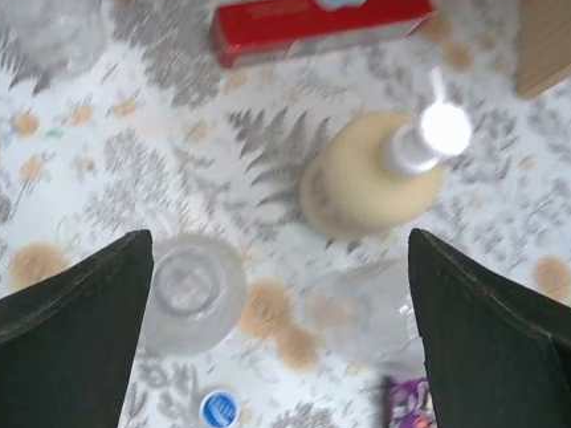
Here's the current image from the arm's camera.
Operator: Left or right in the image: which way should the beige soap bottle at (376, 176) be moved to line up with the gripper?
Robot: Left.
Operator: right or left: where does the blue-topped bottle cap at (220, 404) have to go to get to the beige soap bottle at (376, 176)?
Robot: Right.
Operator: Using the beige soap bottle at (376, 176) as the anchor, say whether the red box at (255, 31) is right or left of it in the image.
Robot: Left.
